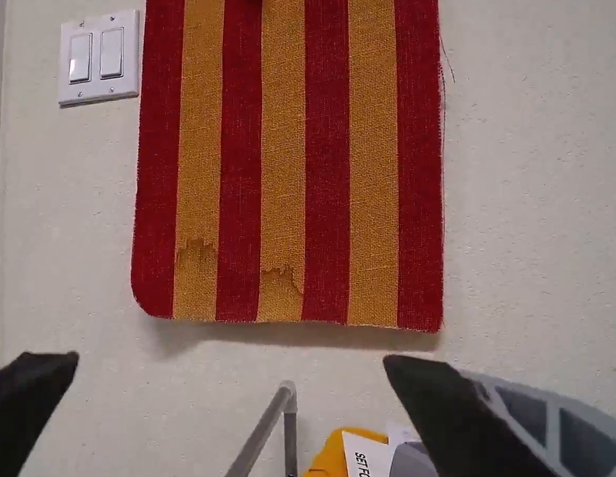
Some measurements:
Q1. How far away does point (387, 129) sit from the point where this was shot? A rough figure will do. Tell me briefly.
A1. Along the camera's viewing axis, point (387, 129) is 0.55 metres out.

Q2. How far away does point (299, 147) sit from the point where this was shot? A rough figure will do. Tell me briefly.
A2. Along the camera's viewing axis, point (299, 147) is 0.56 metres out.

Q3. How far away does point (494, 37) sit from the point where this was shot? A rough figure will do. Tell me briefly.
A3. Along the camera's viewing axis, point (494, 37) is 0.54 metres out.

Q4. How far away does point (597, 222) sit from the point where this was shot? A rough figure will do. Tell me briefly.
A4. Along the camera's viewing axis, point (597, 222) is 0.52 metres out.

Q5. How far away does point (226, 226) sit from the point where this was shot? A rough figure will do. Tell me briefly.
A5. Along the camera's viewing axis, point (226, 226) is 0.57 metres out.

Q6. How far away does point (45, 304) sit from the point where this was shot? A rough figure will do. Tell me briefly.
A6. Along the camera's viewing axis, point (45, 304) is 0.61 metres out.

